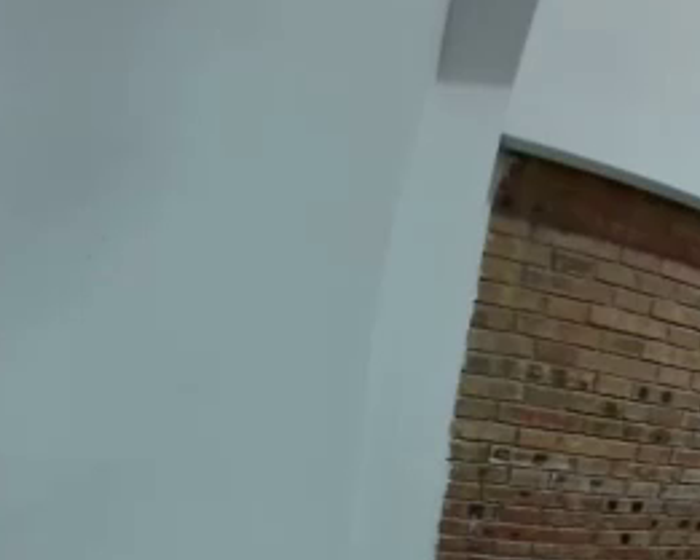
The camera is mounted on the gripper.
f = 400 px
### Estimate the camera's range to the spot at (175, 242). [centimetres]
17.8 centimetres.

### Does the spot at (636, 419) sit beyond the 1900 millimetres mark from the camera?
Nope.

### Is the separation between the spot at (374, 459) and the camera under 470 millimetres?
Nope.

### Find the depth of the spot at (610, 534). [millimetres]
841 millimetres.

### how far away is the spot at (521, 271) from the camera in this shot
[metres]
0.924 metres.

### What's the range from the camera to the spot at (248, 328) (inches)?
10.2 inches.

